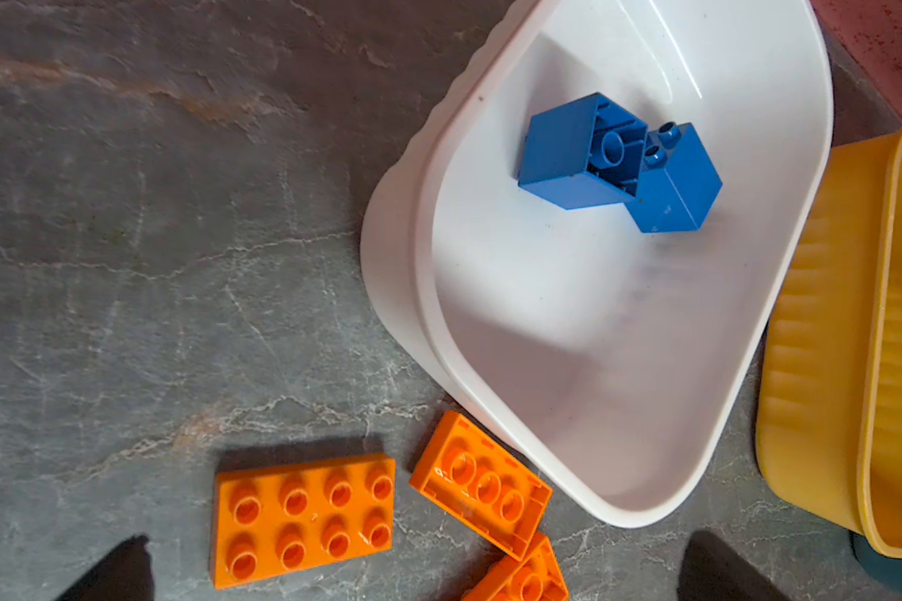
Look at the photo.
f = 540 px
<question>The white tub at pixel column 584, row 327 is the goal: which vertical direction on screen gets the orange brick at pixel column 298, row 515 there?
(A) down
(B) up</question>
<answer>(B)</answer>
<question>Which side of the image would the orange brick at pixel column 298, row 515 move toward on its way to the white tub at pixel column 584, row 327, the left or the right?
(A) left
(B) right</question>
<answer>(B)</answer>
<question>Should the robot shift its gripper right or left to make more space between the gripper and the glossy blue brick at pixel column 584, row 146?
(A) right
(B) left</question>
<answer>(B)</answer>
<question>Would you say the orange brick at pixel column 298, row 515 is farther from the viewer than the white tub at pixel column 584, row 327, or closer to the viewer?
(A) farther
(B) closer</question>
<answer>(B)</answer>
